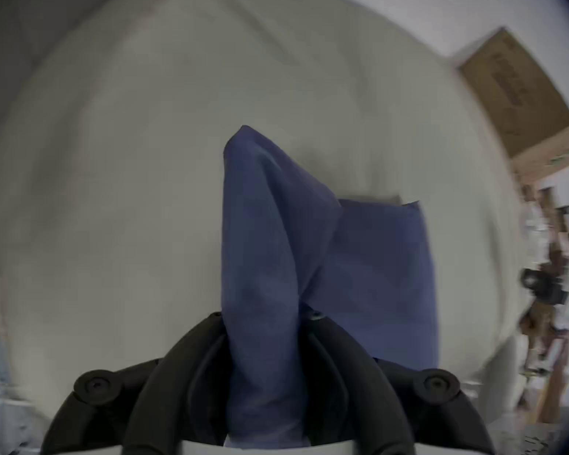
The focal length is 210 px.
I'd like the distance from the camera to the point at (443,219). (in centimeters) About 21.1 centimeters from the camera.
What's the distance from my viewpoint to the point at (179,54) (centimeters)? Looks like 16.9 centimeters.
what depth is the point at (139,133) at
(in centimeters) Looks like 14.5 centimeters.
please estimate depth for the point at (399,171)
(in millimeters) 206 millimeters, roughly.
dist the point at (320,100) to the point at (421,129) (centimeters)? Just about 16.8 centimeters.
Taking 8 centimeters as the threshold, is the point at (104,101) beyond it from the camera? Yes
